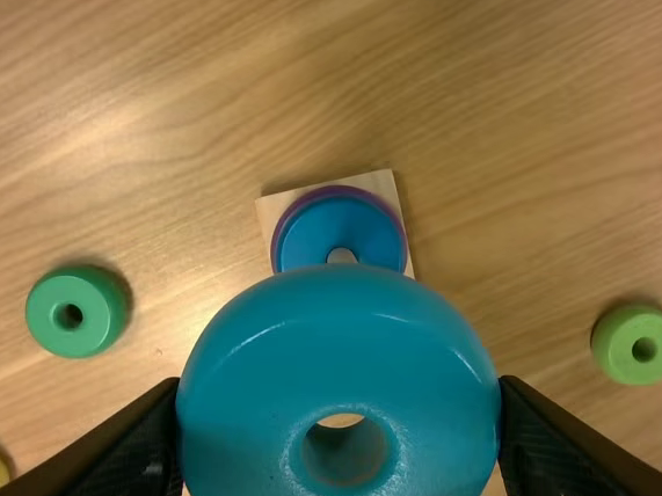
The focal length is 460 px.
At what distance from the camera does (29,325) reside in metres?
0.274

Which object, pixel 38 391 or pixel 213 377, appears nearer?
pixel 213 377

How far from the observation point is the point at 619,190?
0.960 ft

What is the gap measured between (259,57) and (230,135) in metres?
0.050

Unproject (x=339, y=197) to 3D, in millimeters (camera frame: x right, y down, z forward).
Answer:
(4, -26, 231)

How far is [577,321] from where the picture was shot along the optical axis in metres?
0.304

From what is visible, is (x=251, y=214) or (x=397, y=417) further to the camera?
(x=251, y=214)

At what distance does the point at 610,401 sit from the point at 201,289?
293 mm

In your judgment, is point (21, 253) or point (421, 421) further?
point (21, 253)

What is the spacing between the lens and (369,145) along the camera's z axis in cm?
28.4

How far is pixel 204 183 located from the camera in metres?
0.284

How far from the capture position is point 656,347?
28.7 cm

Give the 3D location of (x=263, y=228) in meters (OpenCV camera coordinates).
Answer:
(-0.040, -0.011, 0.271)

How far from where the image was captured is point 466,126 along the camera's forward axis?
0.284 metres

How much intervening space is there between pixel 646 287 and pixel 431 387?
0.987 feet

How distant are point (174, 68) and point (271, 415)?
0.254m

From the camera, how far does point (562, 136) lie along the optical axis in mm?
287
